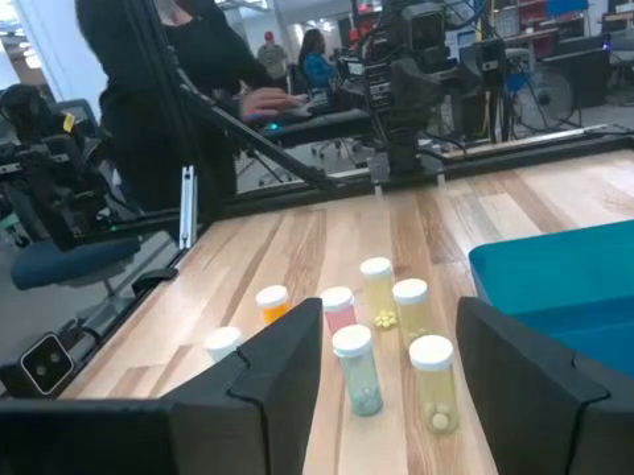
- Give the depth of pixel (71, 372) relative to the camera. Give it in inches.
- 16.9 in.
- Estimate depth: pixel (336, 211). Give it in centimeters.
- 71.7 cm.
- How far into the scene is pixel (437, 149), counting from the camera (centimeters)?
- 76.3 cm.
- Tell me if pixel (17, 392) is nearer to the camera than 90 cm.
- Yes.
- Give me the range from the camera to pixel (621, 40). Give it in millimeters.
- 3578 mm.
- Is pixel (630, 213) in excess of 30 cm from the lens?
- Yes.
